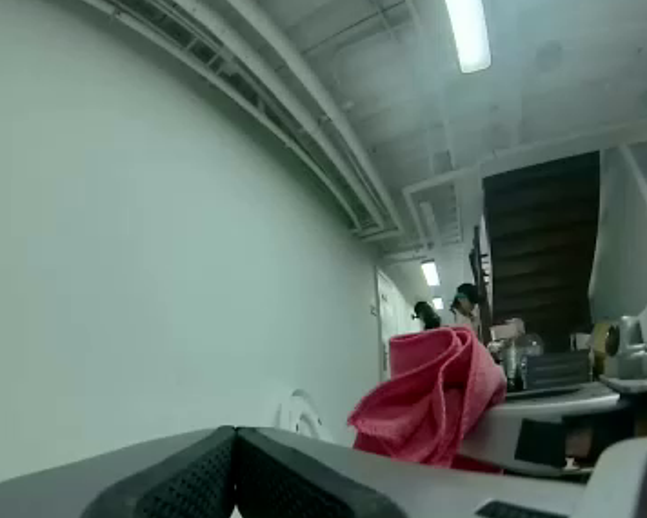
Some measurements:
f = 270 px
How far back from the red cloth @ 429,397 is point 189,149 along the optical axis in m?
1.01 metres

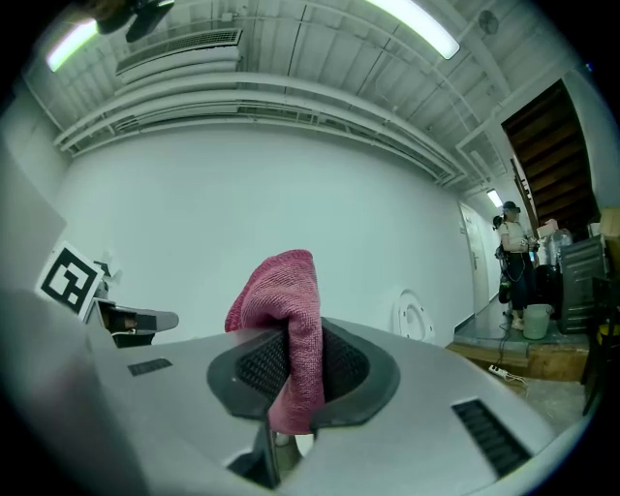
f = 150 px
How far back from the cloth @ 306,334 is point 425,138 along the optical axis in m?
1.08 metres

